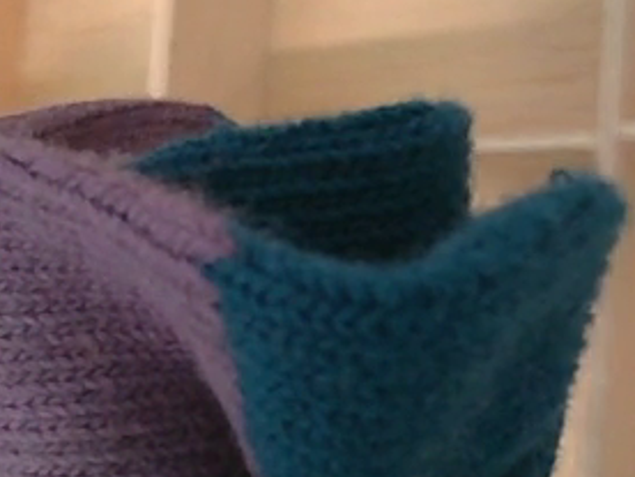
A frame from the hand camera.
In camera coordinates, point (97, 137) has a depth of 81 mm.
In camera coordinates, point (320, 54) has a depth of 254 mm.
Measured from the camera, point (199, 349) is 60 mm away.
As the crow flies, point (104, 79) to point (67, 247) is 248 mm.
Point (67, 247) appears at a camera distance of 63 mm.
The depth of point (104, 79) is 298 mm.
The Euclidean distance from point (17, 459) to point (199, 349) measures 18 mm.
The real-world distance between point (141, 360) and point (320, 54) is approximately 200 mm.
